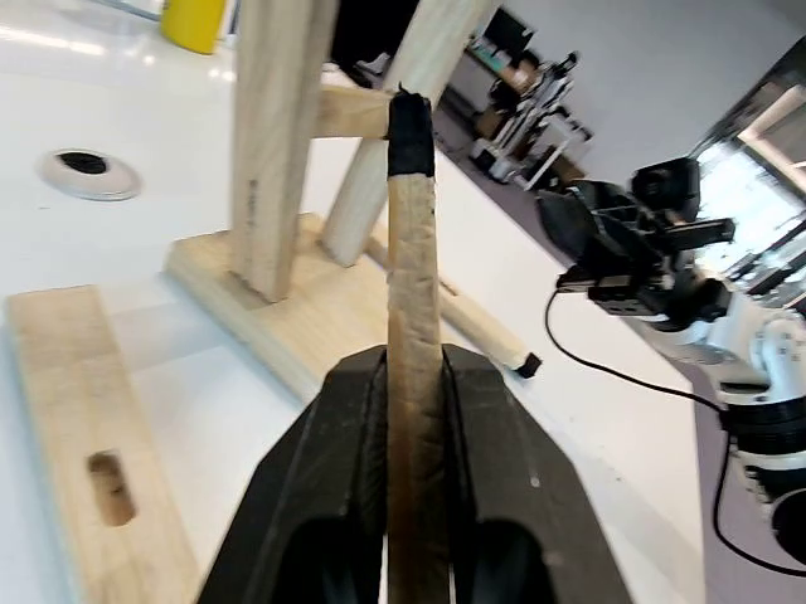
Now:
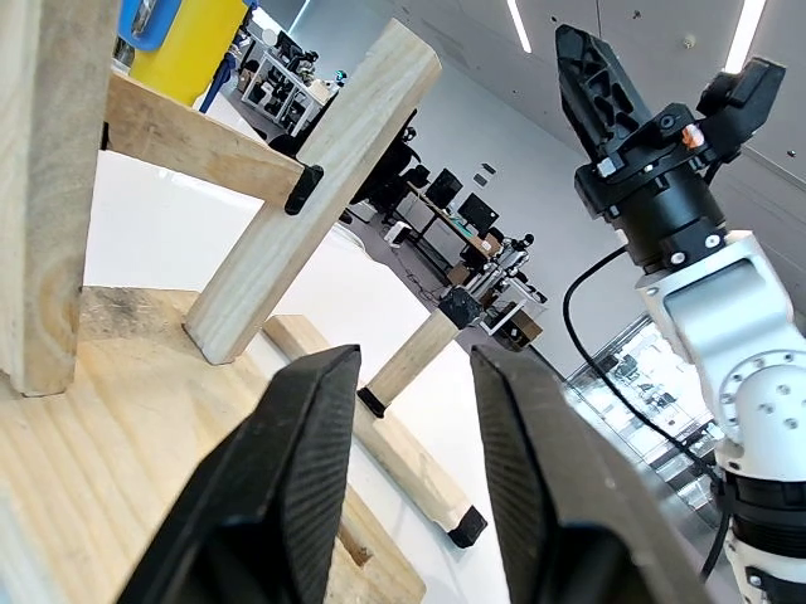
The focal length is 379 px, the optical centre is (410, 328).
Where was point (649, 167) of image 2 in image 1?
moved
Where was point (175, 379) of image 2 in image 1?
[331, 280]
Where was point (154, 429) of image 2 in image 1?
[337, 313]
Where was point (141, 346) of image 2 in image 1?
[303, 261]
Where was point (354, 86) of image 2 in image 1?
[428, 17]
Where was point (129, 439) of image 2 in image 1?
[328, 320]
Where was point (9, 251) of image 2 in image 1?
[268, 222]
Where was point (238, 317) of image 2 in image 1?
[358, 230]
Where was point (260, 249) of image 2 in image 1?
[367, 176]
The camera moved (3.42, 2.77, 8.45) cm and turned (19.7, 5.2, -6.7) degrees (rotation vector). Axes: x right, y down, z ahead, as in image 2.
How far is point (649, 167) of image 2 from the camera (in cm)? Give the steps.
Match in image 1: it moved, so can't triangulate
Depth by eye ≈ 22.3 cm
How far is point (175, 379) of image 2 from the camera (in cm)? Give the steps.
Match in image 1: (331, 280)
Lens distortion: small
Corrected for the turn = (331, 280) rotated by (-19.7, -5.2, 6.7) degrees = (291, 401)
Shift in x = 291 - 175 = 116 px
Pixels from centre = 291 - 410 = -119 px
Depth = (focal length × move right - pixels from centre × move ahead) / shift = (379 × 3.42 - (-119) × 8.45) / 116 = (1296.18 - (-1005.55)) / 116 = 2301.73 / 116 = 19.8 cm
